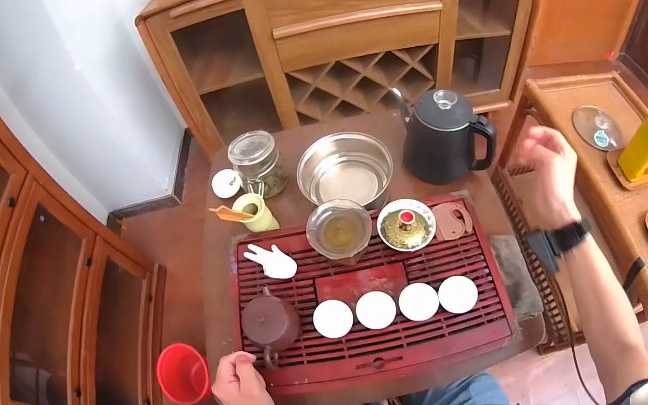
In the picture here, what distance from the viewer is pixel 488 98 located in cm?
127.3

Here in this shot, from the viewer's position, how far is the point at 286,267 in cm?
51.4

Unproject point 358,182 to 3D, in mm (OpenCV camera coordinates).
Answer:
(65, -37, 617)

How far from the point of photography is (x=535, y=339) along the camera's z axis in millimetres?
438

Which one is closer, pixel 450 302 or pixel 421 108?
pixel 450 302

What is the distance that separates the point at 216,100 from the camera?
1.41 metres

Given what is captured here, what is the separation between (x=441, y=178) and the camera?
620 mm

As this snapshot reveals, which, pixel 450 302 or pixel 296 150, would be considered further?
pixel 296 150

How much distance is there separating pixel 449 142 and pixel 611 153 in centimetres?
46.2

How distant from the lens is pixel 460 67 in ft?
5.35

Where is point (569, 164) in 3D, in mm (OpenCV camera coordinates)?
(329, -45, 358)

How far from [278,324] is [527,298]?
0.39 meters

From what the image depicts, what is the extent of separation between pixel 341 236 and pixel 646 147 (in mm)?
707

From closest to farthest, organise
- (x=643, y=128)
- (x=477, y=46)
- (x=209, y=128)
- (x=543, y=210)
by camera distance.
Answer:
(x=543, y=210) < (x=643, y=128) < (x=209, y=128) < (x=477, y=46)

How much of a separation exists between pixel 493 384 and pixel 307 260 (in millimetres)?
405

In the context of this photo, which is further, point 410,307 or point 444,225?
point 444,225

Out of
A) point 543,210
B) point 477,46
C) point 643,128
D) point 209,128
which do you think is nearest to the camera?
point 543,210

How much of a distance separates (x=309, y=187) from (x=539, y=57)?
1716 millimetres

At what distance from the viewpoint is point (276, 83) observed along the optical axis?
1.07 metres

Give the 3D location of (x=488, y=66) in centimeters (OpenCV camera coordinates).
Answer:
(88.2, -74.1, 154.5)

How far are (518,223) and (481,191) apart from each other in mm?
472

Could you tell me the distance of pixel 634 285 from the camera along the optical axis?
0.43 metres

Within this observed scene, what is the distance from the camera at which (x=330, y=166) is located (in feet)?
2.06
